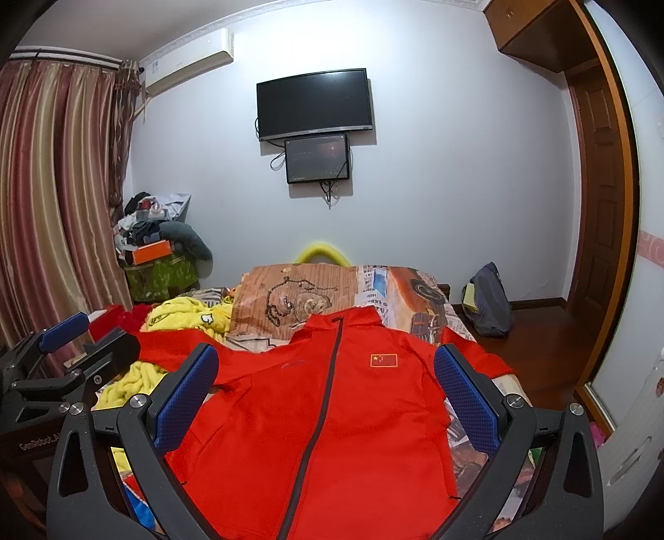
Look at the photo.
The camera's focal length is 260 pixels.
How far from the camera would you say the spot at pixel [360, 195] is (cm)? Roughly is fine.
The spot at pixel [360, 195] sits about 155 cm away.
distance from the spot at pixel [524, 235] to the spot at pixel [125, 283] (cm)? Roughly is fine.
Looks like 296 cm.
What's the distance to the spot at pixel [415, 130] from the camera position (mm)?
Roughly 1347 mm.
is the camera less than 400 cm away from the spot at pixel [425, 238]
Yes
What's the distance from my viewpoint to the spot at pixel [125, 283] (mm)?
1456 mm, roughly.
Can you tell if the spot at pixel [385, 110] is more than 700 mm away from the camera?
Yes
